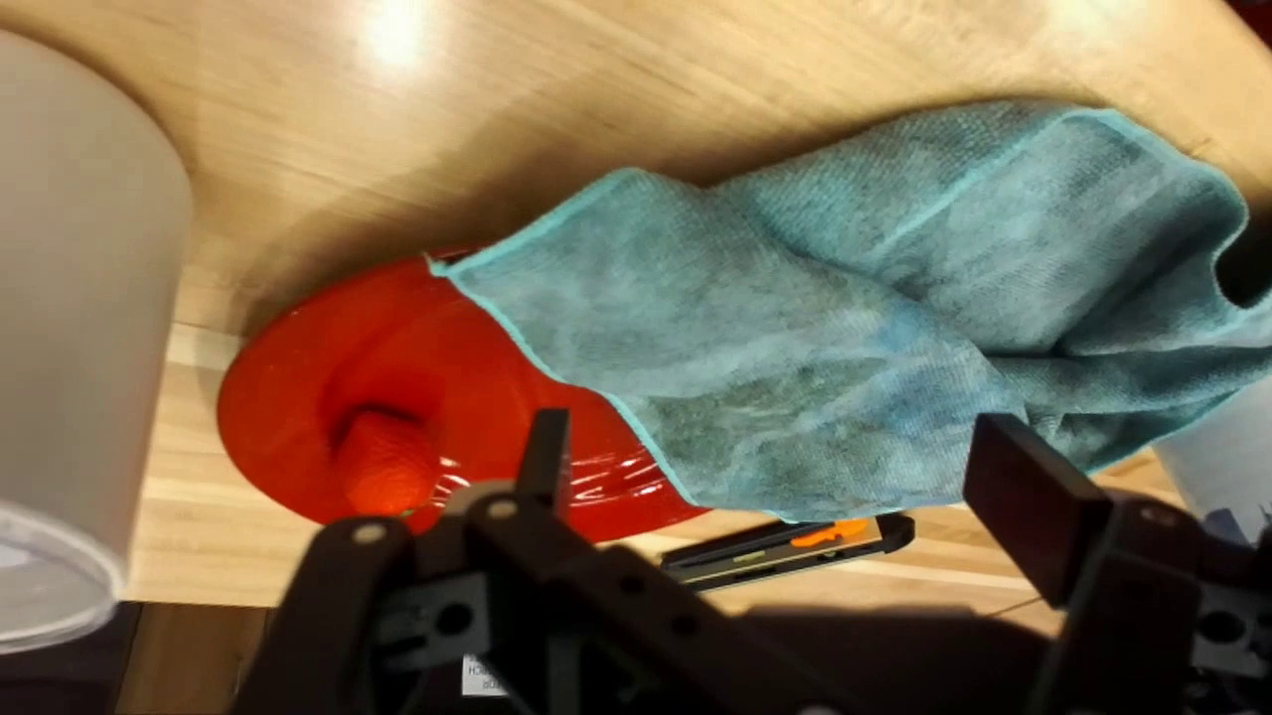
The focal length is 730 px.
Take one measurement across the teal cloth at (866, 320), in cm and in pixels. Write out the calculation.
True span ≈ 23.7 cm
Edges: (559, 380), (1221, 252)
Span in pixels = sqrt((1221 - 559)^2 + (380 - 252)^2) = 674 px
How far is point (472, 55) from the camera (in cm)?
19.2
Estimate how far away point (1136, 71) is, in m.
0.23
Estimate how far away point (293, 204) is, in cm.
22.5
